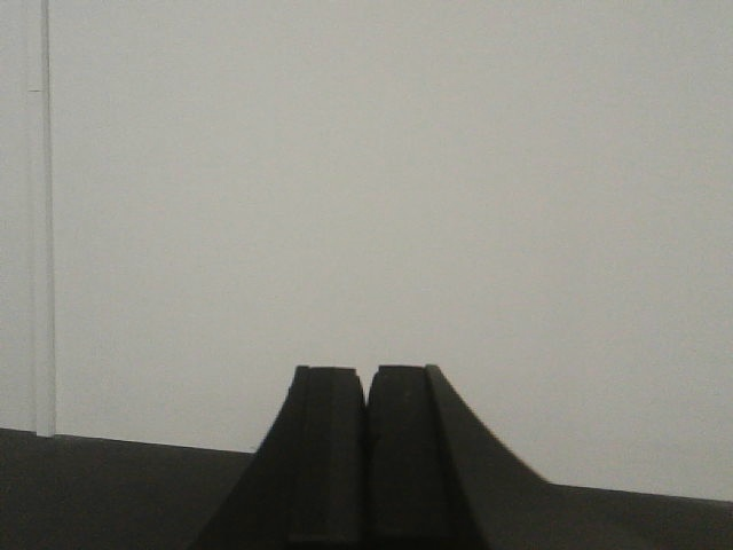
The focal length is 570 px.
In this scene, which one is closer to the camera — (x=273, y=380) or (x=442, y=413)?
(x=442, y=413)

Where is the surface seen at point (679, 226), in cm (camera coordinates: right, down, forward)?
(43.1, -4.3, 78.9)

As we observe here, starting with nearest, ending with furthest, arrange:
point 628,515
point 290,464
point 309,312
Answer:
point 290,464, point 628,515, point 309,312

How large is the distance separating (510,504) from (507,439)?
0.83 m

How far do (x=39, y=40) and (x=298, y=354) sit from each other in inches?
25.61

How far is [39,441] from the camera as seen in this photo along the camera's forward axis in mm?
924

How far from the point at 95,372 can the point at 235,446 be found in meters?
0.26

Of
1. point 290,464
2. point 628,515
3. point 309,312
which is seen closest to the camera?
point 290,464

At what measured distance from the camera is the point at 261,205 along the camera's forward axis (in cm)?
88.1

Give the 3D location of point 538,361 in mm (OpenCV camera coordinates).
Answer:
(251, 153, 832)

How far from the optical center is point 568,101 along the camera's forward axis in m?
0.80

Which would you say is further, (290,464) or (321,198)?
(321,198)

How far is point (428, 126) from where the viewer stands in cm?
83.2

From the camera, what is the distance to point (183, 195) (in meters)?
0.90

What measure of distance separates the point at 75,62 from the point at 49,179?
19.2 centimetres

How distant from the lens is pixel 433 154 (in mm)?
834

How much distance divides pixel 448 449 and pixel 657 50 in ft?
2.79

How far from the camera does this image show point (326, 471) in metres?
0.08

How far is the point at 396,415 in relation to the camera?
3.72 inches

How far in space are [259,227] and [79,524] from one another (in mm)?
455

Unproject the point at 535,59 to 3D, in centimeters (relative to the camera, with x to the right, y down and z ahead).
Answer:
(23.7, -28.0, 80.5)

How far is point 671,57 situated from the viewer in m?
0.78

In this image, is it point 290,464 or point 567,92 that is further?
point 567,92
